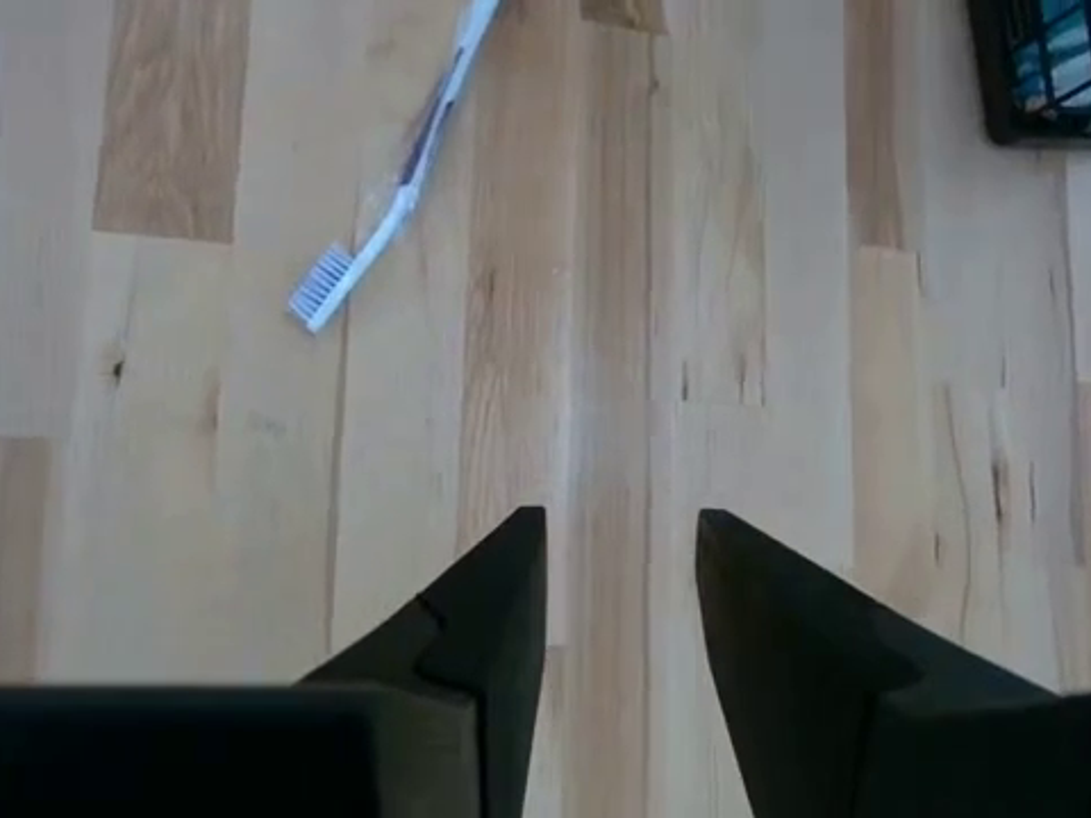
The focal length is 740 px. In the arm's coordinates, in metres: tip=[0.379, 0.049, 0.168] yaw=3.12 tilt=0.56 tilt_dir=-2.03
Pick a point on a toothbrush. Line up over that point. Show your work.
Toothbrush: at (337, 271)
Where the gripper would land: (459, 523)
Offset right in the picture ≈ -0.048 m
Offset up in the picture ≈ 0.091 m
Picture right, in the arm's axes = (cos(yaw), sin(yaw)) = (cos(3.12), sin(3.12)) = (-1.000, 0.022)
Picture up, in the arm's axes = (-sin(yaw), cos(yaw)) = (-0.022, -1.000)
Move = offset right × picture right + offset up × picture up = -0.048 × (-1.000, 0.022) + 0.091 × (-0.022, -1.000) = (0.046, -0.092) m
Target = tip + move = (0.379, 0.049) + (0.046, -0.092) = (0.425, -0.043) m
Length of the move = √(0.046² + (-0.092)²) = 0.103 m
Lined up to begin with (within 0.02 m)? 0.103 ≥ 0.02, so no
